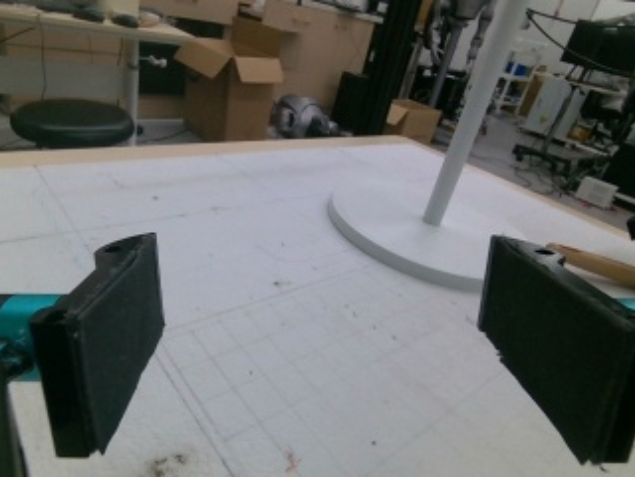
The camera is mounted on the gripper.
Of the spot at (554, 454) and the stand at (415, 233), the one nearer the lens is the spot at (554, 454).
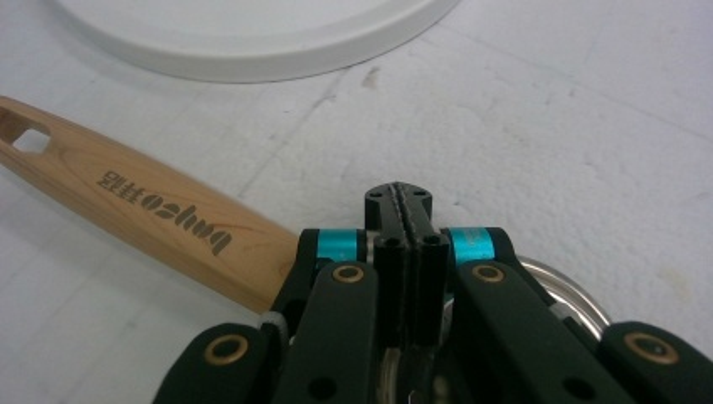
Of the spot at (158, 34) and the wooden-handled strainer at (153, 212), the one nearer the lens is the wooden-handled strainer at (153, 212).
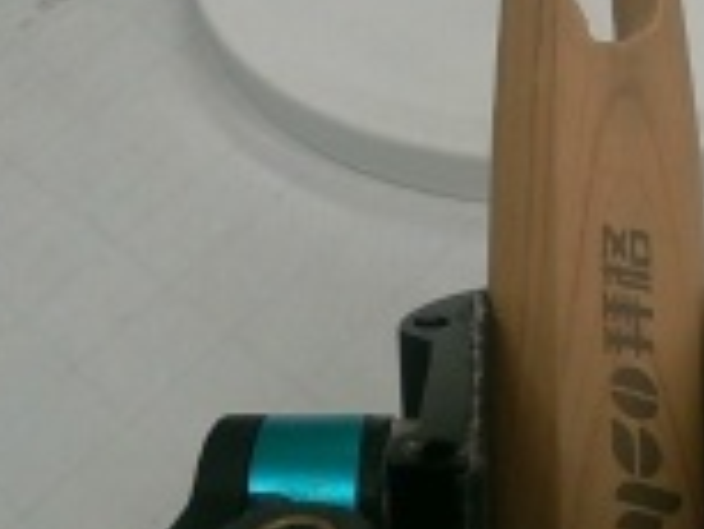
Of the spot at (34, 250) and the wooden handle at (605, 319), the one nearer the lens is the wooden handle at (605, 319).
